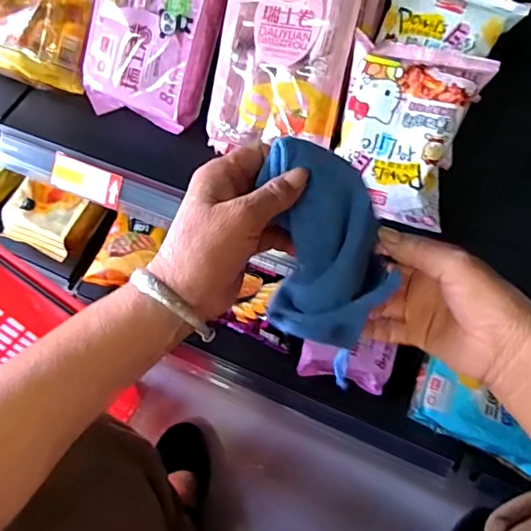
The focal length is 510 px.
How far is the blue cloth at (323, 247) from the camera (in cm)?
36.7
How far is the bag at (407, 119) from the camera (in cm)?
49.4
